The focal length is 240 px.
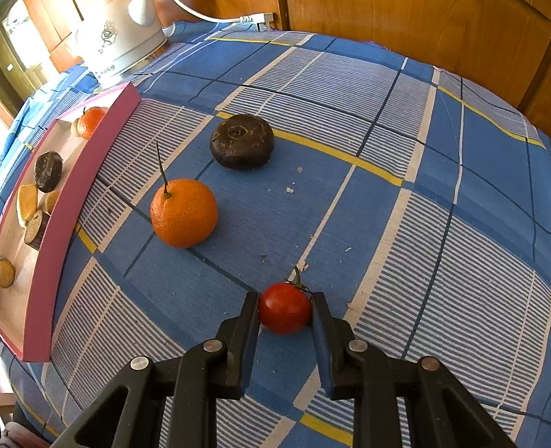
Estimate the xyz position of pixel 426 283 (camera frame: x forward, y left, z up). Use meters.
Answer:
(0.118, -0.087, -0.034)

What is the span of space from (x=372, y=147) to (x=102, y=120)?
9.64 inches

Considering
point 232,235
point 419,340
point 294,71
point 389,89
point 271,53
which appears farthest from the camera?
point 271,53

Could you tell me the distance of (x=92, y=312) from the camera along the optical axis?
0.130 m

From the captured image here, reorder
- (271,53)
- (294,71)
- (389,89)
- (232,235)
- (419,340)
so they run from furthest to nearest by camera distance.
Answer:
1. (271,53)
2. (294,71)
3. (389,89)
4. (232,235)
5. (419,340)

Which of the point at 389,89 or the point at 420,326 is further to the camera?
the point at 389,89

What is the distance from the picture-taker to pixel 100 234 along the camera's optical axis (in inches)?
6.21

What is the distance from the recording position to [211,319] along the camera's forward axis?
125 mm

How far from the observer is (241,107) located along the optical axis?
200mm

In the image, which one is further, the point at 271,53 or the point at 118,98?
the point at 271,53

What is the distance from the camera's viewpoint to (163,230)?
0.411ft

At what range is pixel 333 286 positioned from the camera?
126 millimetres

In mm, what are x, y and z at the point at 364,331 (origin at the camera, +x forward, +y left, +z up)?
(113, -46, -56)

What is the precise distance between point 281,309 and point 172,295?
0.070m

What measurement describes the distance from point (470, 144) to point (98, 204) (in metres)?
0.330

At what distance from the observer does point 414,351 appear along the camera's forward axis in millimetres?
103

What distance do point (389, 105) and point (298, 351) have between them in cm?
20.6

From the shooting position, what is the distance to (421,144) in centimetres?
15.9

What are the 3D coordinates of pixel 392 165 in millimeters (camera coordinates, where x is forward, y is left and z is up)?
(155, -82, 42)

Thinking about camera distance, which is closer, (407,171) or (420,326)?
(420,326)

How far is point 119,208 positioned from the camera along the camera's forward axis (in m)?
0.166

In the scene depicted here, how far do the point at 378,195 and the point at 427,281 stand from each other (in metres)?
0.063

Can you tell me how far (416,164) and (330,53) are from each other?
18.2 cm
